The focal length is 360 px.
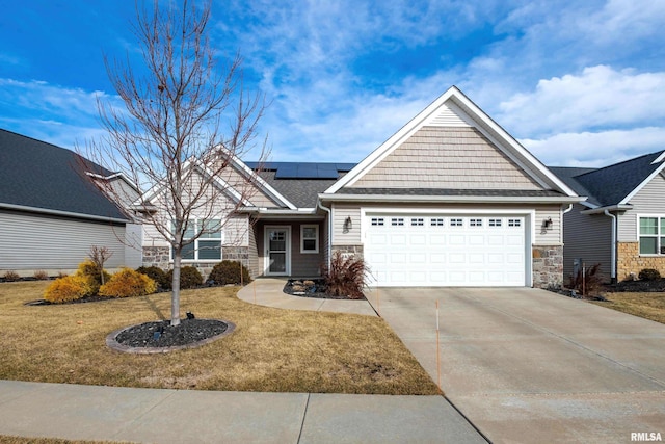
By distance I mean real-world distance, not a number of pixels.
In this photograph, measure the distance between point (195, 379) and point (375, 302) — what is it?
232 inches

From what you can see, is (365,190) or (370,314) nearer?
(370,314)

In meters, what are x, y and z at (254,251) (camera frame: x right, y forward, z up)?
(-3.36, 15.40, -1.25)

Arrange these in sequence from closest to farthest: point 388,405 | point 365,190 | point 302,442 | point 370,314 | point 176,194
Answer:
1. point 302,442
2. point 388,405
3. point 176,194
4. point 370,314
5. point 365,190

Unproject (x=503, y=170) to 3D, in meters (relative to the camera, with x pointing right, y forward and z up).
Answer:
(6.00, 12.62, 1.82)

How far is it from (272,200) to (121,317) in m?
7.88

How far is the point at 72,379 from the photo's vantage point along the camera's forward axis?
4.62m

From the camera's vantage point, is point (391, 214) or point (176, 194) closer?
point (176, 194)

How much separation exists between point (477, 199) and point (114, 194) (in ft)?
33.0

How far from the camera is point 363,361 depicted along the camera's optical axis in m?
5.24

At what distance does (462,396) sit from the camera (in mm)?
4180

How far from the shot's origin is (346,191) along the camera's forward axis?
39.2ft

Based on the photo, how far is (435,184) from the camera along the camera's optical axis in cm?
1248

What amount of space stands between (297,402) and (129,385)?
2.19m

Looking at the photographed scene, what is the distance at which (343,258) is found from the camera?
11680mm

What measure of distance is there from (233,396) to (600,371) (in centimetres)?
492

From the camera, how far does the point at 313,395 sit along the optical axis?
414cm

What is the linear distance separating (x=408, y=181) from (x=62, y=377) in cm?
1046

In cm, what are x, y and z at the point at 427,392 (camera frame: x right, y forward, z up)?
(113, 426, -202)

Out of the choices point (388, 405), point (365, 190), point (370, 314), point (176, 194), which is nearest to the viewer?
point (388, 405)

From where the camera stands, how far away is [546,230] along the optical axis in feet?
39.7

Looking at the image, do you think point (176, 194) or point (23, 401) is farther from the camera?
point (176, 194)

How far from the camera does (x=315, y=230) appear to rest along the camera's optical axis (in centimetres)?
1642
